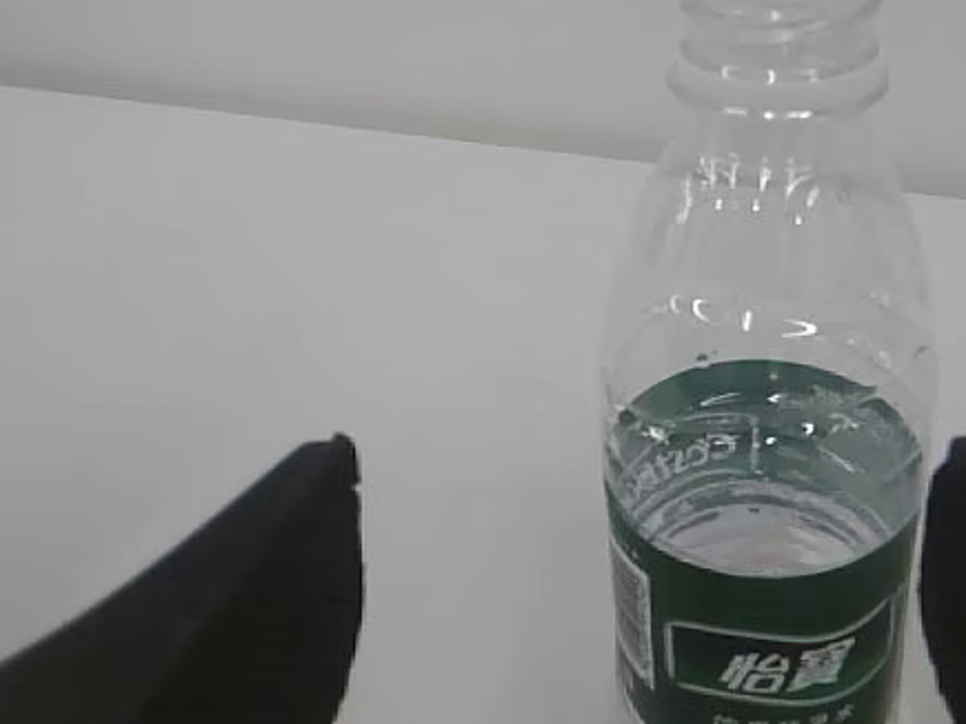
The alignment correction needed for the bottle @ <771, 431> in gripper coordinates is 2.4 cm right and 3.0 cm down.
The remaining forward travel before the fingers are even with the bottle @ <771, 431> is 5.4 cm.
